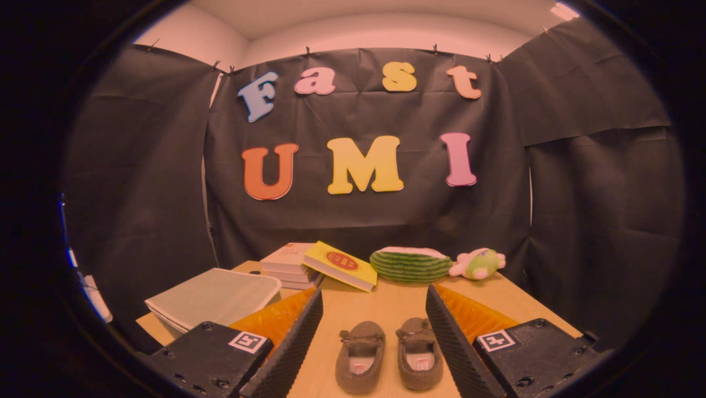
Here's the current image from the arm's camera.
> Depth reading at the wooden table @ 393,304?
Roughly 552 millimeters.
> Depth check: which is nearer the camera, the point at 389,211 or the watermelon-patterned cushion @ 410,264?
the watermelon-patterned cushion @ 410,264
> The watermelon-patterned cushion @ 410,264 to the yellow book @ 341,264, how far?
They're about 238 millimeters apart.
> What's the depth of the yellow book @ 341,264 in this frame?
The yellow book @ 341,264 sits about 700 millimeters away.
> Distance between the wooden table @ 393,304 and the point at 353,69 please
Best guess: 1287 millimeters.
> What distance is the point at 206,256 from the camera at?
Roughly 940 millimeters.
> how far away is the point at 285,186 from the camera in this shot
That's 1014 millimeters.
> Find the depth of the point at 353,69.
975 millimeters or so.
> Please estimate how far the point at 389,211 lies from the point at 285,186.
I get 529 millimeters.
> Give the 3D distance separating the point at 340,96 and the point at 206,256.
Straight line: 1246 millimeters.
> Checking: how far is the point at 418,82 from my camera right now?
About 942 millimeters.
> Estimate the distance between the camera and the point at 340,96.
The depth is 985 millimeters.
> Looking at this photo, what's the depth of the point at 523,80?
The camera is 688 millimeters from the point at 523,80.
